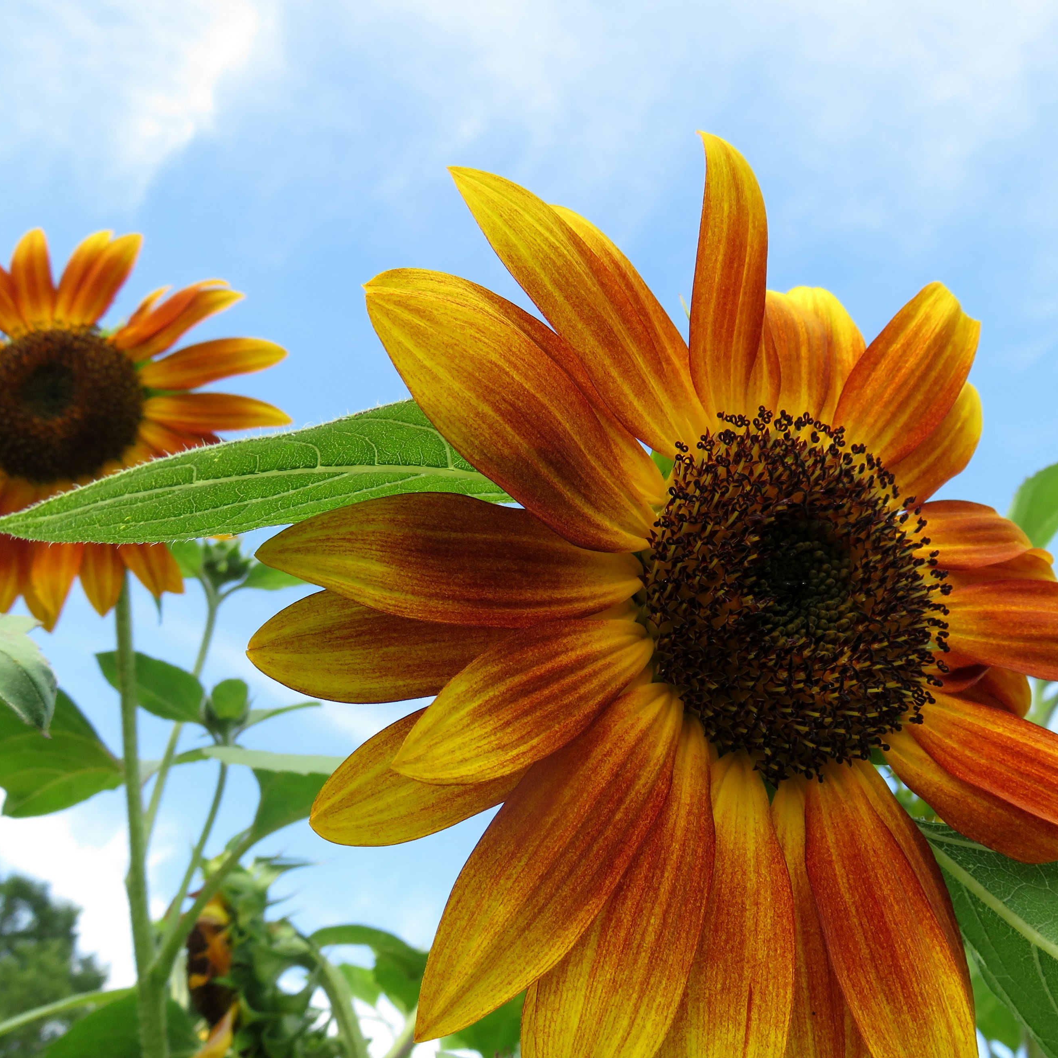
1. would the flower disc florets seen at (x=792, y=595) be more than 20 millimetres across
Yes.
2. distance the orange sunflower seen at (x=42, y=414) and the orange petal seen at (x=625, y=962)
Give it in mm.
421 millimetres.
